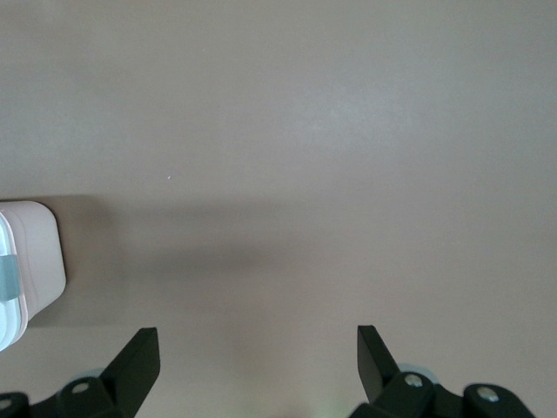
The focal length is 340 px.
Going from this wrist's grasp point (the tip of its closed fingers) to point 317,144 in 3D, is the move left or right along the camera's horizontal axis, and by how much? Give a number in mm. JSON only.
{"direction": "right", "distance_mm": 74}

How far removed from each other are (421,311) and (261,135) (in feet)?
1.422

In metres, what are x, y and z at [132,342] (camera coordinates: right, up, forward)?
(-0.075, -0.067, 0.169)

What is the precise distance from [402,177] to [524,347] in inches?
15.64

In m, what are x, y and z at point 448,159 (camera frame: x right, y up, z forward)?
(0.286, 0.086, 0.570)

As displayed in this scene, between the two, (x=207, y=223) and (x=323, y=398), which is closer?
(x=207, y=223)

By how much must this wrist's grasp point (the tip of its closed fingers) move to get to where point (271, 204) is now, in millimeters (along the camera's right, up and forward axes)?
(-6, 71, 438)

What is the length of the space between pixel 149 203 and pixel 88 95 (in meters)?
0.215

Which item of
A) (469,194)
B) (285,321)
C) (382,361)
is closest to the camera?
(382,361)

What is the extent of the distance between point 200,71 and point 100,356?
1.933 feet

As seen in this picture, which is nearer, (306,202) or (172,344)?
(306,202)

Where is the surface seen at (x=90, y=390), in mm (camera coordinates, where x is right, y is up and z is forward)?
(-62, -58, 108)

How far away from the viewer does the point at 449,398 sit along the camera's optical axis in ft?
0.352

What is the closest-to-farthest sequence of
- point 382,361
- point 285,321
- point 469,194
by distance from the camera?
point 382,361, point 469,194, point 285,321

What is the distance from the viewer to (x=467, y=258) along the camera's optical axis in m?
0.598

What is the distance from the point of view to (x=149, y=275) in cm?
64.0

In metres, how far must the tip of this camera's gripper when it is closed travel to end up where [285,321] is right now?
0.501

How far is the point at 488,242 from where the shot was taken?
23.25 inches

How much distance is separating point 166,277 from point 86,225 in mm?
179

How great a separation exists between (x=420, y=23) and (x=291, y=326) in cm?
57.0

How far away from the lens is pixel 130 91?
0.581 metres

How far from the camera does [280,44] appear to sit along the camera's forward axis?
1.814 feet

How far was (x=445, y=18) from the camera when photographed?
1.744 ft

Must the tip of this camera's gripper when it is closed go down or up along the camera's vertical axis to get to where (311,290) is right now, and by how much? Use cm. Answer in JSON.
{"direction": "down", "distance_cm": 8.9}

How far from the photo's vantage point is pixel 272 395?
2.199 feet

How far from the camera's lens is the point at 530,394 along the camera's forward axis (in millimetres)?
637

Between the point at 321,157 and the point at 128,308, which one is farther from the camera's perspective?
the point at 128,308
